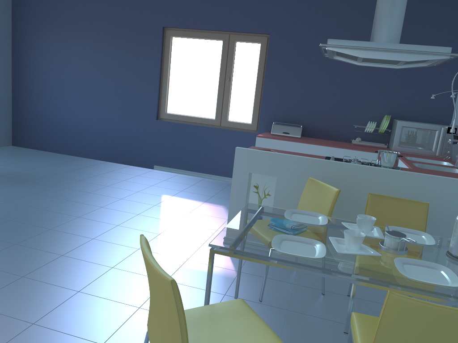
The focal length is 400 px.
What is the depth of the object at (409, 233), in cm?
198.4
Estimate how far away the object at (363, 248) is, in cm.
174.5
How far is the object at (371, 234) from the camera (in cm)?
198.1
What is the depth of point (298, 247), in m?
1.667
